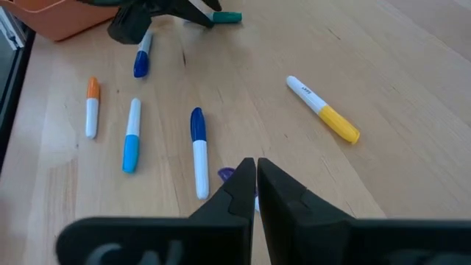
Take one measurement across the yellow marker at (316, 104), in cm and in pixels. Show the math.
Actual size ≈ 8.6 cm
Opposite edges: (286, 79), (357, 139)
Apparent size = √((357 - 286)² + (139 - 79)²) = 93 px
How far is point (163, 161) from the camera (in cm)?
22.3
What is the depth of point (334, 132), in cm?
20.3
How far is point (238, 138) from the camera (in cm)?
21.9
